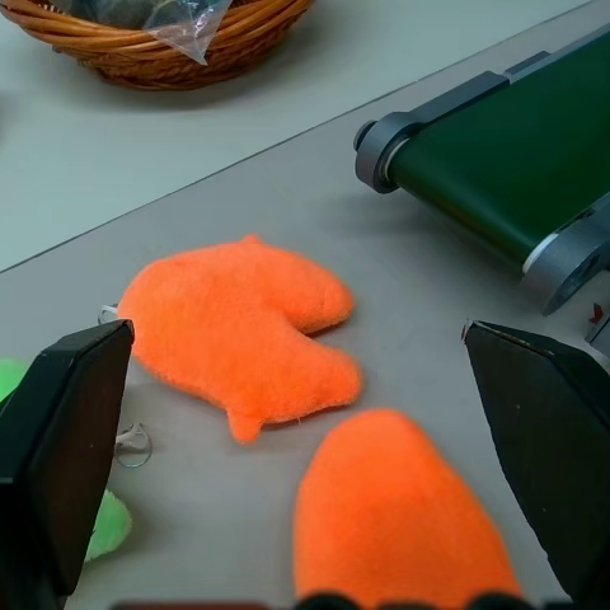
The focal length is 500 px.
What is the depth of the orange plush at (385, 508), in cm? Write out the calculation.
Actual span: about 6.3 cm
Endpoints: (295, 508), (483, 508)
Span in pixels = 483 - 295 = 188 px
Distance from the camera = focal length * actual span / span in pixels = 500 * 6.3 / 188 = 16.8 cm
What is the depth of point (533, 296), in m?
0.195
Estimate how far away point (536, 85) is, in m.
0.265
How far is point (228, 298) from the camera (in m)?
0.217
